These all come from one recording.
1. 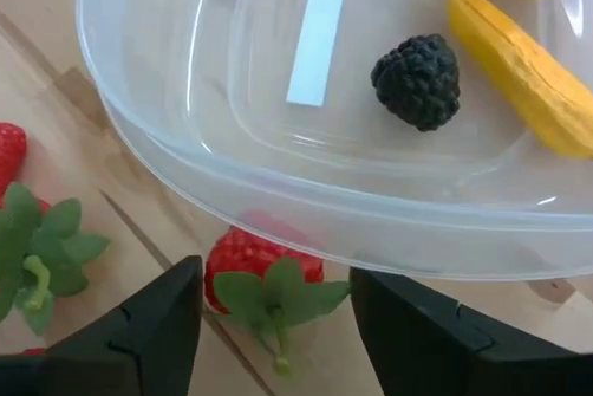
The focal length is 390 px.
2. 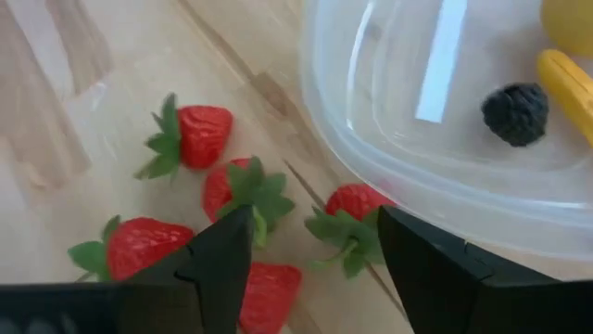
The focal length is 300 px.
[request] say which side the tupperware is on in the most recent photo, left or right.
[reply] right
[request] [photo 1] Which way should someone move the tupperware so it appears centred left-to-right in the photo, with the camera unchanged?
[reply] right
